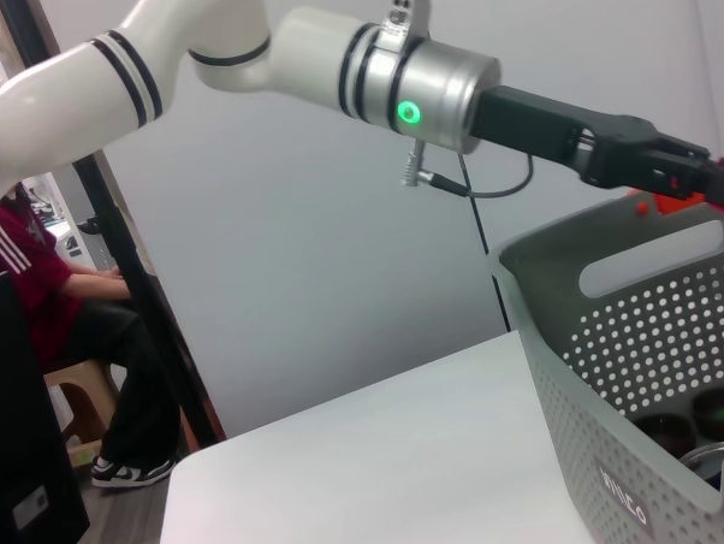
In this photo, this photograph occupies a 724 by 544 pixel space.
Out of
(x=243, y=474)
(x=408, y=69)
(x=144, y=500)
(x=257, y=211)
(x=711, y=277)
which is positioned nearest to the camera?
(x=408, y=69)

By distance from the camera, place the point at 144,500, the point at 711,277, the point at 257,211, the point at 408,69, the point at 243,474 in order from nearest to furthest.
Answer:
the point at 408,69
the point at 711,277
the point at 243,474
the point at 257,211
the point at 144,500

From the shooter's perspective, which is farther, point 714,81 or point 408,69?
point 714,81

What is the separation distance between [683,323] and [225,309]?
51.4cm

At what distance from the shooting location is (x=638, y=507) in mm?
345

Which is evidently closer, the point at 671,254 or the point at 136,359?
the point at 671,254

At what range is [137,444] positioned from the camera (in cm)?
227.7

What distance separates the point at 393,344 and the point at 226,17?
20.39 inches

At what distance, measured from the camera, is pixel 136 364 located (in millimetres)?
2217

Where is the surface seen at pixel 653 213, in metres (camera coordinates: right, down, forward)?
(0.207, -0.041, 0.517)

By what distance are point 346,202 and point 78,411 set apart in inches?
79.77

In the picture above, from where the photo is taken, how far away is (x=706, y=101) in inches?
32.13

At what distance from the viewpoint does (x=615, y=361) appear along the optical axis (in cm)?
53.5

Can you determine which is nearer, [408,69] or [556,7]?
[408,69]

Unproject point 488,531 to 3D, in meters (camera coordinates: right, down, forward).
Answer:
(0.090, 0.184, 0.517)

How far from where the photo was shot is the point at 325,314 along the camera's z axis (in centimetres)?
88.1

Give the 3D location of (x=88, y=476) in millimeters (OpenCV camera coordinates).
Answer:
(-919, 687, 2483)

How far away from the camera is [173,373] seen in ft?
3.96

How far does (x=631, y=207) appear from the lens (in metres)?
0.51

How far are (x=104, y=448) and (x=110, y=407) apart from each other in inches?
5.89

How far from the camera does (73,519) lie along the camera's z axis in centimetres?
90.7

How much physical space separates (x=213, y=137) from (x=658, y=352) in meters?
0.51

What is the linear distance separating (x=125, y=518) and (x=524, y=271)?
1.95 meters
